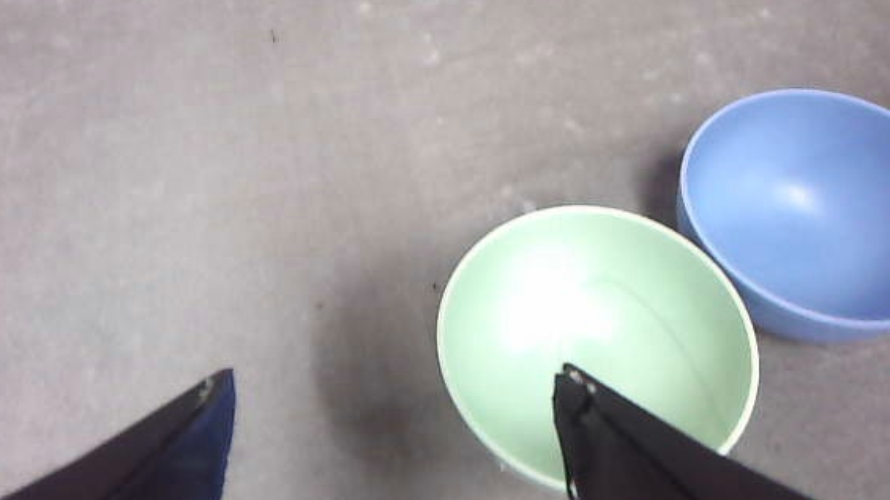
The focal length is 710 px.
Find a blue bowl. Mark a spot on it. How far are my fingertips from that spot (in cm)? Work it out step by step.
Where the fingertips would meet: at (396, 390), depth ~ 13.3 cm
Blue bowl: at (783, 201), depth ~ 45.1 cm
Ahead = object depth - fingertip depth = 45.1 - 13.3 = 31.8 cm
Right of the fingertips ~ 24.2 cm
Down from the fingertips ~ -5.5 cm
Straight-line distance = sqrt(ahead**2 + right**2 + down**2) = sqrt(31.8**2 + 24.2**2 + (-5.5)**2) = 40.3 cm
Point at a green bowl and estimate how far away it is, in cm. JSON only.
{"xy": [600, 291], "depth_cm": 40.9}
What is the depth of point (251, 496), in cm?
38.9
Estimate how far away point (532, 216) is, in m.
0.380
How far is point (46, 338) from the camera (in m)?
0.447
